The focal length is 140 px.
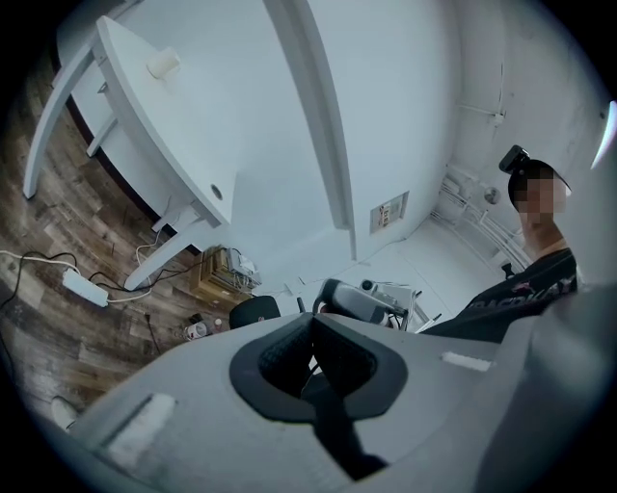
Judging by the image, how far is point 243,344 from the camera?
0.208 feet

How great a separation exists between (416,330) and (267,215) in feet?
6.50

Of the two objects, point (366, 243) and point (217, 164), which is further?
point (366, 243)

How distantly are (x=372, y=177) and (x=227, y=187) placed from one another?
1.06 m

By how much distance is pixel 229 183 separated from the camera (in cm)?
61.2

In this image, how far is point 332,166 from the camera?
3.400 feet

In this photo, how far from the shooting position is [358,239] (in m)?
1.57

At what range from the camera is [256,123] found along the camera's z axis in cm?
67.8

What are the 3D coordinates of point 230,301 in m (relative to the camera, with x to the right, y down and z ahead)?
(-0.703, 0.532, 1.157)

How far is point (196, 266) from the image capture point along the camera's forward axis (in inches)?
39.10

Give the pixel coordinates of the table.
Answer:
(146, 116)

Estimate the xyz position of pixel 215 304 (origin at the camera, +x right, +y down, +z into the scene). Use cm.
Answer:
(-80.2, 53.3, 106.1)

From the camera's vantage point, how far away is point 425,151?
3.598 feet

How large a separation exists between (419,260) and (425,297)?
532 millimetres

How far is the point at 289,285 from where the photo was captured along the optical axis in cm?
178.2

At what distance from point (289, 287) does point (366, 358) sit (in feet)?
5.97

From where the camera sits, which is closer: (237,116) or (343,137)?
(237,116)

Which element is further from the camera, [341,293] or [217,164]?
[217,164]
